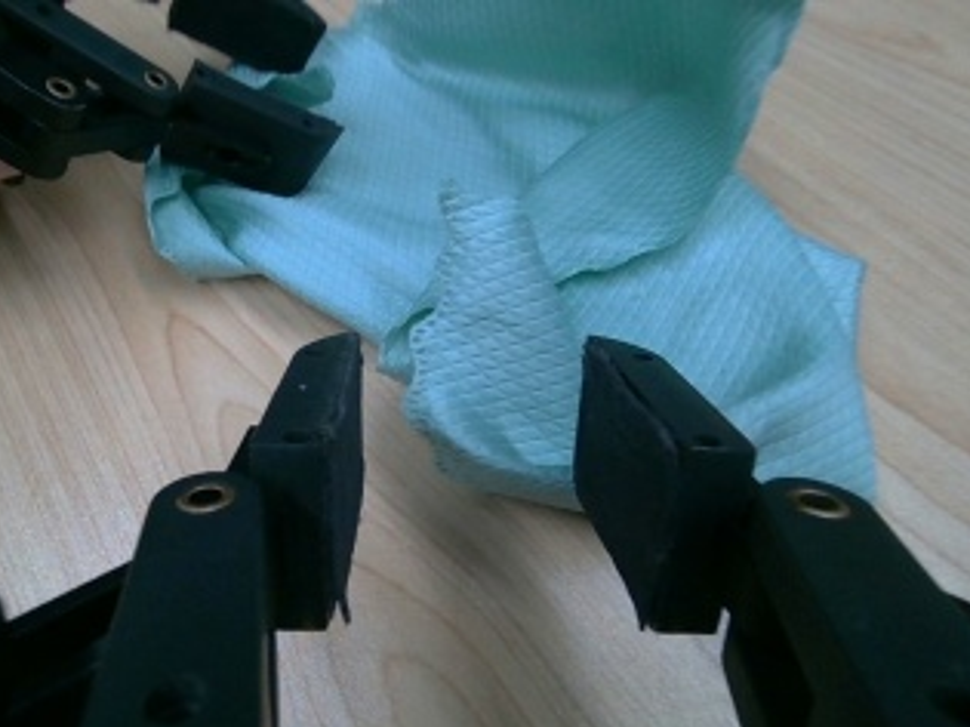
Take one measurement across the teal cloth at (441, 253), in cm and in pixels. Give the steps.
Actual span ≈ 14.5 cm
Edges: (175, 262), (812, 242)
Apparent span = √((812 - 175)² + (262 - 242)²) = 637 px
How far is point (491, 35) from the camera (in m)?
0.191
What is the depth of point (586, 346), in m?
0.095
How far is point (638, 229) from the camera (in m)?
0.148
